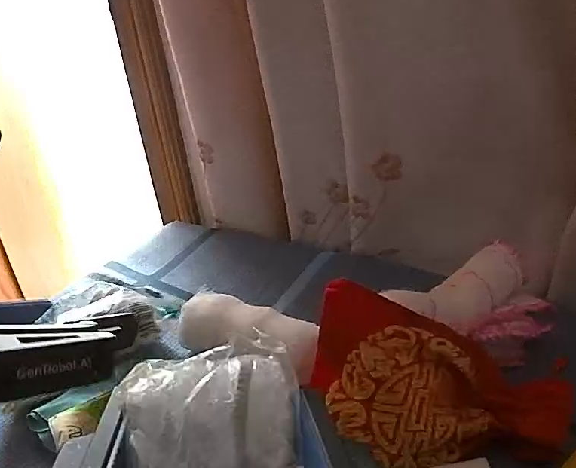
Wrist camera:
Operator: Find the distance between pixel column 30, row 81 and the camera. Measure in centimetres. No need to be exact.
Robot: 102
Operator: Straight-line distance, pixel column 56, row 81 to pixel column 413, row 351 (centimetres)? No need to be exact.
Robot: 111
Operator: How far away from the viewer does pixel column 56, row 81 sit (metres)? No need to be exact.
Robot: 0.99
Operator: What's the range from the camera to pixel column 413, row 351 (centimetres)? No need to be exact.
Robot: 16
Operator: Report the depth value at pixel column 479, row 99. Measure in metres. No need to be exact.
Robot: 0.23
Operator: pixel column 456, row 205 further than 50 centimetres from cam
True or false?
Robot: false
